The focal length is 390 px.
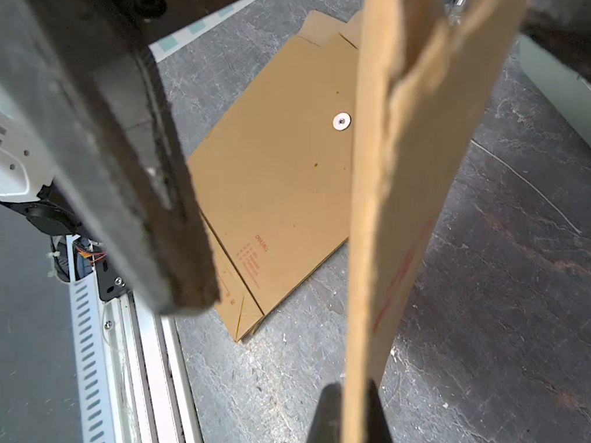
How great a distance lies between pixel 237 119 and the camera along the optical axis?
570mm

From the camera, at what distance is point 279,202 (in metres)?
0.495

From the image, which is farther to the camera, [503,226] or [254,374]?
[254,374]

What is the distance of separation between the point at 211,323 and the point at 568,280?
0.385 m

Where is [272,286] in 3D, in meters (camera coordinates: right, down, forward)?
(-0.024, 0.068, 0.460)

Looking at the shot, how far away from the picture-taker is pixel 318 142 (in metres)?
0.504

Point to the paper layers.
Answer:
[473,9]

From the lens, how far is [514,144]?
41.5cm

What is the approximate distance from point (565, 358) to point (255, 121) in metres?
0.449

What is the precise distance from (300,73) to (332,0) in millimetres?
145

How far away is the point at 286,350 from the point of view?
435mm

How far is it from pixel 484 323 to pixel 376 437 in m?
0.340

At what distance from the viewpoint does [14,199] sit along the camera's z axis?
0.427 metres

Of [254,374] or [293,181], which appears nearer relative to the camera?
[254,374]

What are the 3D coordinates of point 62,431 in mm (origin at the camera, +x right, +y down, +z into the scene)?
(-262, 222, 502)

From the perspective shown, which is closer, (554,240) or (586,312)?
(586,312)

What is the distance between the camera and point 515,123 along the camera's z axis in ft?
1.382

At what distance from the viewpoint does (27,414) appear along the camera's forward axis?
20.78 inches
